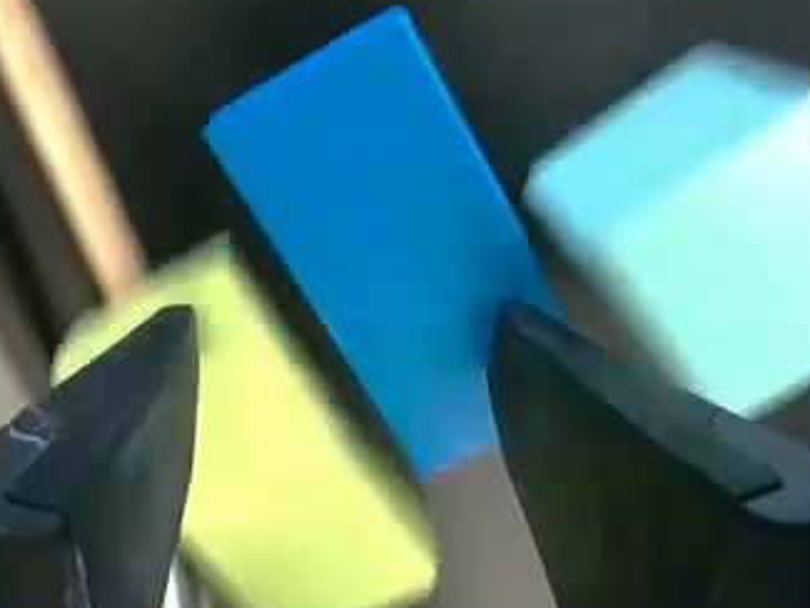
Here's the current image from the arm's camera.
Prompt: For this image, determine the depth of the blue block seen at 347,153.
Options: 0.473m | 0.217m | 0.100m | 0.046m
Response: 0.100m

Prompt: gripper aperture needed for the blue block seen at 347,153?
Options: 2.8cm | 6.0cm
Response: 2.8cm

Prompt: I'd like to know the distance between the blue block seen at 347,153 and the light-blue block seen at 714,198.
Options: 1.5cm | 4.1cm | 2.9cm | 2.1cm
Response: 4.1cm

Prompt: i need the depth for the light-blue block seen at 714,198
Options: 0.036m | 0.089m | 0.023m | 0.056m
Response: 0.089m

